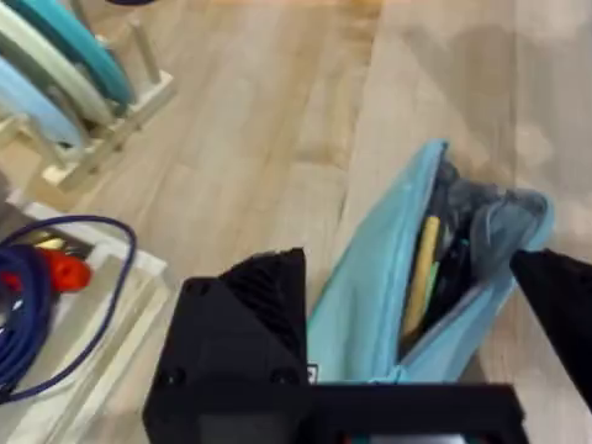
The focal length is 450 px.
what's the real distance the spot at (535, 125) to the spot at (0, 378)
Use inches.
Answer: 16.8
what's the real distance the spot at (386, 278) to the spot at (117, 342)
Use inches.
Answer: 6.7
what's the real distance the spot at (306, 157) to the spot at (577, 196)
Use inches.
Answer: 8.8
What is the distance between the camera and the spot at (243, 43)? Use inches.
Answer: 16.3
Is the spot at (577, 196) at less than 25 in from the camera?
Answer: yes
